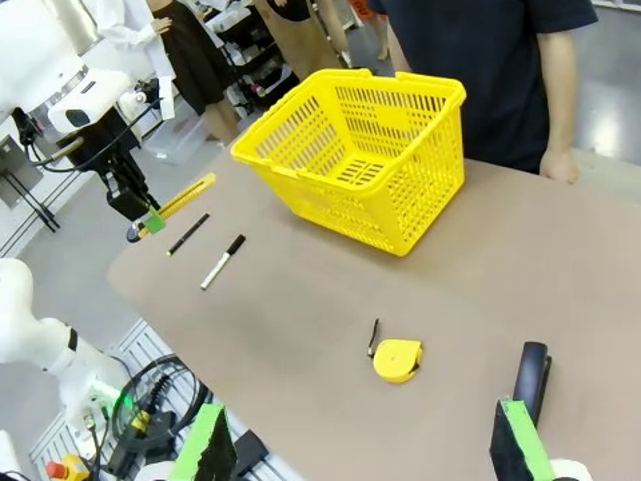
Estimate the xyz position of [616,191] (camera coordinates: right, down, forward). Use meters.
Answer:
(1.207, -0.212, 1.726)

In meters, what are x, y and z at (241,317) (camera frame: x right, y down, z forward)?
(-0.140, 0.133, 0.832)

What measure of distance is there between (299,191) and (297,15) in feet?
5.334

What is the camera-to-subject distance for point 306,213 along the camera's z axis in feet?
2.880

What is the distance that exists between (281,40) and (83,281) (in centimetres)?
204.7

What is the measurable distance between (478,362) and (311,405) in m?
0.239

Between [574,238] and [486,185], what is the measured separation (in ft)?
0.634

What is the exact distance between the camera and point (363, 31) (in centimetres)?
360.2

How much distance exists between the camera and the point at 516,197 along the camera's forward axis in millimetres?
741

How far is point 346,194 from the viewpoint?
64.6cm

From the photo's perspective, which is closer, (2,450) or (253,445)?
(253,445)

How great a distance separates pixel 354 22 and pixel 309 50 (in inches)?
60.68

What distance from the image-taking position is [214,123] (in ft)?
8.628

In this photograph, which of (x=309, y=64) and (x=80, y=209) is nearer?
(x=309, y=64)

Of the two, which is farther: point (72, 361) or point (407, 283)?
point (72, 361)

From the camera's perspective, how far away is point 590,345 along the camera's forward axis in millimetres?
531

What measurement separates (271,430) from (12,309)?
0.552m

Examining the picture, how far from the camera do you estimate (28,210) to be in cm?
395.2

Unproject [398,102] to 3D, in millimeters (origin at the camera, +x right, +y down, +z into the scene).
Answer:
(131, -238, 802)

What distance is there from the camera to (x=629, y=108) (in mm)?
1994

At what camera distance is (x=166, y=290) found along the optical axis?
982 mm

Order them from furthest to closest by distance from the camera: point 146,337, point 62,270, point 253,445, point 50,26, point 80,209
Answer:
point 80,209 > point 62,270 > point 146,337 > point 253,445 > point 50,26

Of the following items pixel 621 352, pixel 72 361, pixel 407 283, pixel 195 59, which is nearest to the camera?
pixel 621 352
